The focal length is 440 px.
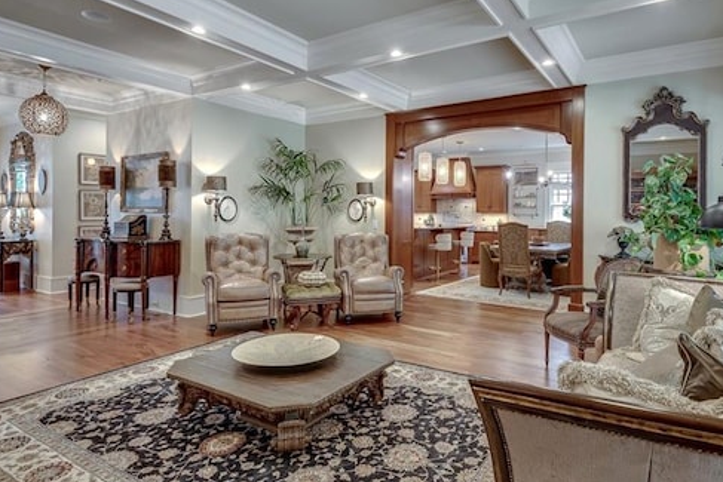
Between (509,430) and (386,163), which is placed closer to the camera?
(509,430)

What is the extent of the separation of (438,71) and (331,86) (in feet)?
4.25

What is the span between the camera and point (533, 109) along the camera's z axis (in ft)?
17.4

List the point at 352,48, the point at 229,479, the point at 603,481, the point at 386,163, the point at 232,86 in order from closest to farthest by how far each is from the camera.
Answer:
the point at 603,481, the point at 229,479, the point at 352,48, the point at 232,86, the point at 386,163

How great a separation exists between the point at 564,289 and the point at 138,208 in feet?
17.8

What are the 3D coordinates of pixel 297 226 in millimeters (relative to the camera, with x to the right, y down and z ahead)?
(-958, -244, 6898)

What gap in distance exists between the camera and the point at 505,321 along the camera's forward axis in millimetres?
5225

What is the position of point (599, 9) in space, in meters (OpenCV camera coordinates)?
(1.71, -1.67, 2.98)

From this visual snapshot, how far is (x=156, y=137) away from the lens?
19.7 feet

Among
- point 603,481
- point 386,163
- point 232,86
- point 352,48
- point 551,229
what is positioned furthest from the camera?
point 551,229

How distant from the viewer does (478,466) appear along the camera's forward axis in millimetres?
2263

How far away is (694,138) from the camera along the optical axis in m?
4.31

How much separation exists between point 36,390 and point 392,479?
2674 millimetres

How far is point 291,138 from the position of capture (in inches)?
278

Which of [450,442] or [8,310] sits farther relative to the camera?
[8,310]

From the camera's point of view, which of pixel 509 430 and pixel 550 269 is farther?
pixel 550 269

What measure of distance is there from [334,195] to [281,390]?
4.75 metres

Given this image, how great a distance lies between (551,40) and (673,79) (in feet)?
5.58

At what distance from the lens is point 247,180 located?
632 centimetres

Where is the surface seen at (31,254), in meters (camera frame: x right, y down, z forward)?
(-5.33, 0.19, 7.67)

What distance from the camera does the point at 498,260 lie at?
7.27 m

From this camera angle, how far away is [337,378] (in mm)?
2580

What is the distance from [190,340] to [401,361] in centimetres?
216
